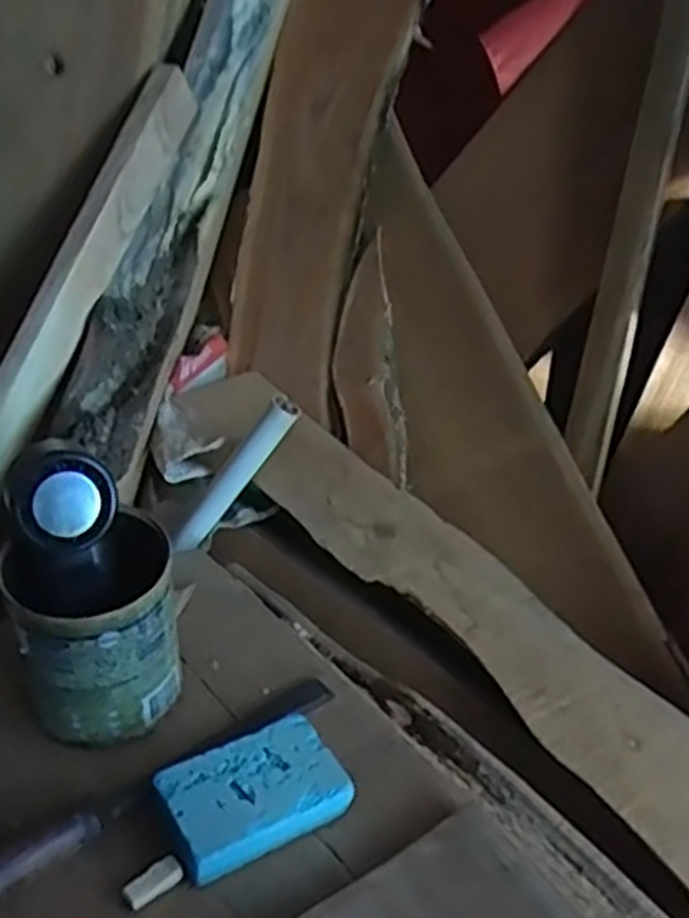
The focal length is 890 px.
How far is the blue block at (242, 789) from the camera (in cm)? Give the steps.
Opposite edges: (173, 833), (333, 753)
Real span ≈ 10.1 cm
Span in the image = √((333 − 173)² + (833 − 753)²) = 179 px
Distance = focal length × real span / span in the image = 890 × 10.1 / 179 = 50.2 cm
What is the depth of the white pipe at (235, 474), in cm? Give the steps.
Opposite edges: (291, 402), (177, 552)
Real span ≈ 15.9 cm
Span in the image = √((291 − 177)² + (552 − 402)²) = 188 px
Distance = focal length × real span / span in the image = 890 × 15.9 / 188 = 75.3 cm
